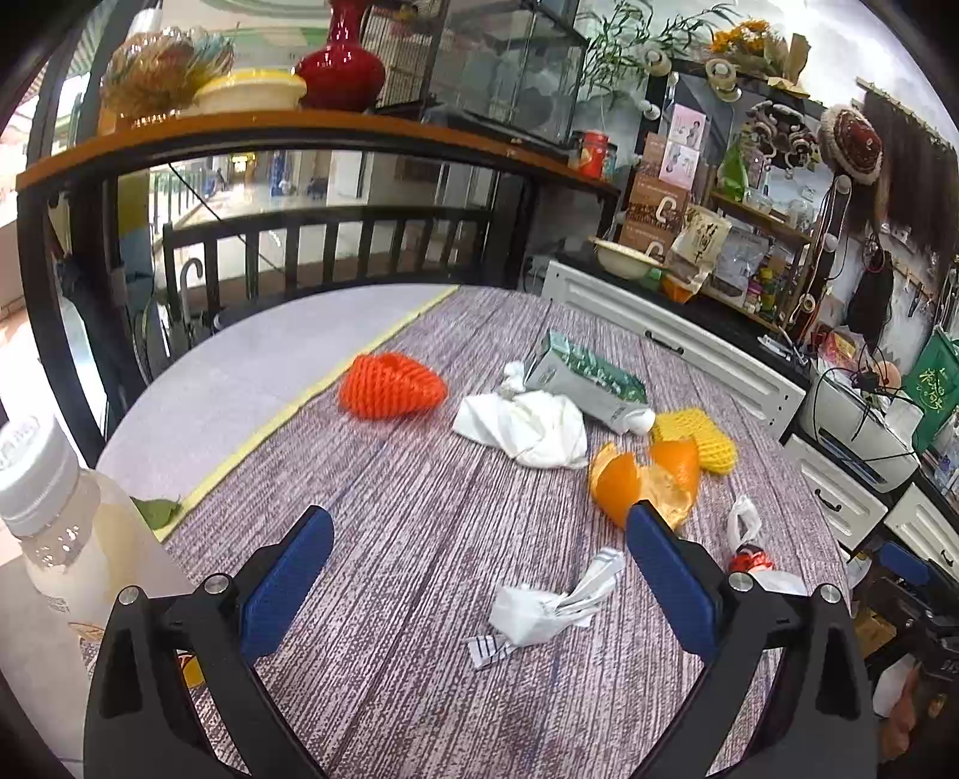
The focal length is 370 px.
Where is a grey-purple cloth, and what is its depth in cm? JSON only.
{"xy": [419, 540], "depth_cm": 21.7}
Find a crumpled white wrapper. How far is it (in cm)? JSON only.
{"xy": [551, 606], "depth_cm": 16.9}
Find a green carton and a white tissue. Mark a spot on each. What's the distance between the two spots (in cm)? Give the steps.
Green carton: pixel (587, 378), depth ≈ 31.0 cm
White tissue: pixel (527, 426), depth ≈ 29.4 cm
Gap across the image ≈ 6.8 cm
Depth gap = 31.0 - 29.4 = 1.6 cm
Total distance = √(gap across the image² + depth gap²) = √(6.8² + 1.6²) = 7.0 cm
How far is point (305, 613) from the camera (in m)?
0.158
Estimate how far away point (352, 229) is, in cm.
112.4
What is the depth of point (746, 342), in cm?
70.9
